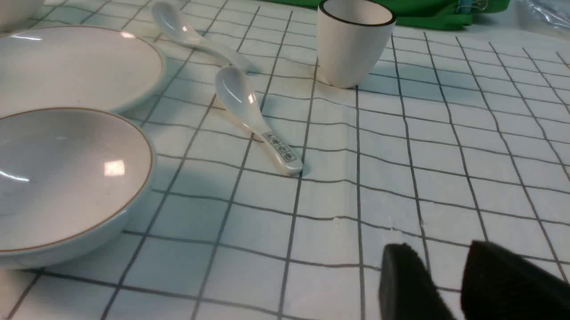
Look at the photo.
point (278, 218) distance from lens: 29.1 cm.
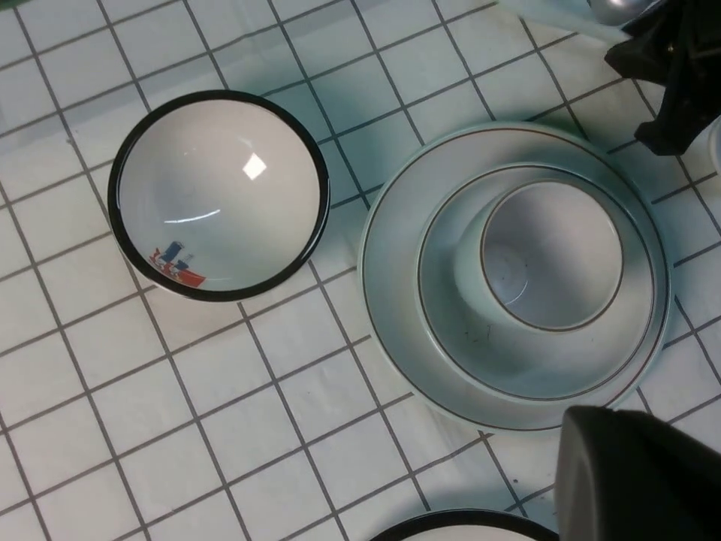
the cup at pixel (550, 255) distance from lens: 36.7 cm.
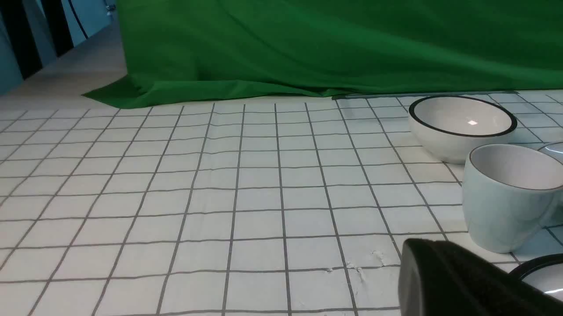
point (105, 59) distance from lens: 84.8 cm.
